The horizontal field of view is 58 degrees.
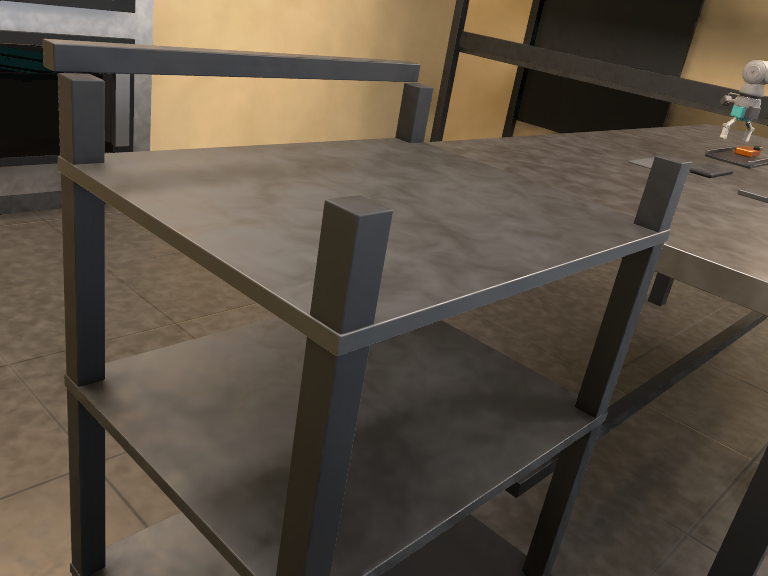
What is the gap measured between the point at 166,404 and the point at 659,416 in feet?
5.72

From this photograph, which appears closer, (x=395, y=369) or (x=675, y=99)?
(x=395, y=369)

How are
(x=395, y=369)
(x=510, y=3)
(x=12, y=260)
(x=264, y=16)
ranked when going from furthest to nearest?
1. (x=510, y=3)
2. (x=264, y=16)
3. (x=12, y=260)
4. (x=395, y=369)

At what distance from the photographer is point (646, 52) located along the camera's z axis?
4.23 m

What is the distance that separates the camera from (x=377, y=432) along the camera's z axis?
896 mm

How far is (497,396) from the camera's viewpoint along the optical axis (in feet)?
3.36

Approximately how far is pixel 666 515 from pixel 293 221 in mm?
1448

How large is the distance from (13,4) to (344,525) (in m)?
2.58

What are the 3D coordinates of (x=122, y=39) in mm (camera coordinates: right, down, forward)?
(-1054, -1002, 2799)

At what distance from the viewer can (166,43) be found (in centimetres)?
362.7

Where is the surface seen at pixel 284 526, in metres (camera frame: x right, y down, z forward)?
(-0.087, 0.208, 0.607)

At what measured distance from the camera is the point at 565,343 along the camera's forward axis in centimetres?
254.7

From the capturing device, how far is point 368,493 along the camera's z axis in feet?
2.58

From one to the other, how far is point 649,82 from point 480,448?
10.040ft

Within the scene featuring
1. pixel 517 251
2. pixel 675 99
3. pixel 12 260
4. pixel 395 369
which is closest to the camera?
pixel 517 251

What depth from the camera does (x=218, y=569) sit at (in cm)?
106.8

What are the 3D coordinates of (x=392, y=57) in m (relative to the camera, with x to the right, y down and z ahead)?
(0.059, -1.606, 4.837)

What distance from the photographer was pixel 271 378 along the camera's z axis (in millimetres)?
972

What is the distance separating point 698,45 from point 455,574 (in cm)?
388.2

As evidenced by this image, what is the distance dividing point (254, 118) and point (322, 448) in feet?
12.82

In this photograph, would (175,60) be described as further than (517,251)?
Yes

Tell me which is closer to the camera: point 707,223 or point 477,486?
point 477,486

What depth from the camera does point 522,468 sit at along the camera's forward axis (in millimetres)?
876
